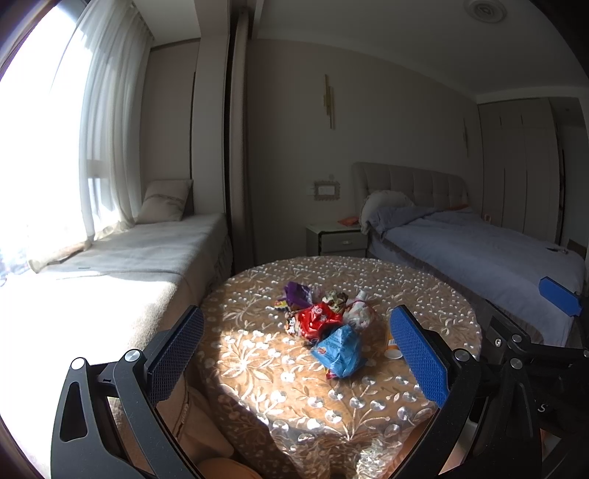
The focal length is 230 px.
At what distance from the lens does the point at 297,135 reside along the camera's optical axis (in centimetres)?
199.6

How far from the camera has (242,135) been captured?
1470mm

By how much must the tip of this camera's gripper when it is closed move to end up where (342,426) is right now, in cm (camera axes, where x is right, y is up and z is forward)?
(6.6, -21.5, 10.8)

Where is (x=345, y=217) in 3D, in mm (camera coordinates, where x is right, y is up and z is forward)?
(525, 305, 2319)

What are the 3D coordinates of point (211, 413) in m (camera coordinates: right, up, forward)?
(-0.141, -0.281, 0.288)

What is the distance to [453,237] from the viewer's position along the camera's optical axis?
4.521 ft

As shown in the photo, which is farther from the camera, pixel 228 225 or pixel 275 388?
pixel 228 225

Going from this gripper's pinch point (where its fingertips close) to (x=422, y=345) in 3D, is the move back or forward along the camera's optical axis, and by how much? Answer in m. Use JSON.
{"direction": "back", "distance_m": 0.053}

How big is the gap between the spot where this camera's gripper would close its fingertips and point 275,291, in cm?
54.2

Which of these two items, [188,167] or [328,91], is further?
[328,91]

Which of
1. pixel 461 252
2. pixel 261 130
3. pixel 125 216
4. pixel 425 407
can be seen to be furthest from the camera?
pixel 261 130

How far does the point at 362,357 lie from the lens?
37.6cm

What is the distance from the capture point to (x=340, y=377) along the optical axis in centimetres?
33.5

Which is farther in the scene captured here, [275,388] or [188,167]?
[188,167]

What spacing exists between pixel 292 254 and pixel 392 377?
199.2cm

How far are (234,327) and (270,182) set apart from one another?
69.57 inches

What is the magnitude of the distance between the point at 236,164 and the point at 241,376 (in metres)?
1.472

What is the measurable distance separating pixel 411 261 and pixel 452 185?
6.177 feet

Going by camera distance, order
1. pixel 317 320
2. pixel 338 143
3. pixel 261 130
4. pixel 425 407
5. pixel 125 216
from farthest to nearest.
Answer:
pixel 338 143 > pixel 261 130 > pixel 125 216 > pixel 317 320 > pixel 425 407

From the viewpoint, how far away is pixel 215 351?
0.397 metres

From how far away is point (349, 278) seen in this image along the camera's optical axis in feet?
2.427

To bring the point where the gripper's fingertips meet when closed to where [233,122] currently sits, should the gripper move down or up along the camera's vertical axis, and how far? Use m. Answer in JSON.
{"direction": "up", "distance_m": 0.938}

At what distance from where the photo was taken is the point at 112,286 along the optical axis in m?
0.394

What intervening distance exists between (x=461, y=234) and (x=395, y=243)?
0.593 meters

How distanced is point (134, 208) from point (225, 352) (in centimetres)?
158.6

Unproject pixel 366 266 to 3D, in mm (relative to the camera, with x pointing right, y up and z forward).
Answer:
(273, -74, 840)

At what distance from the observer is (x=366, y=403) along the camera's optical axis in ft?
0.896
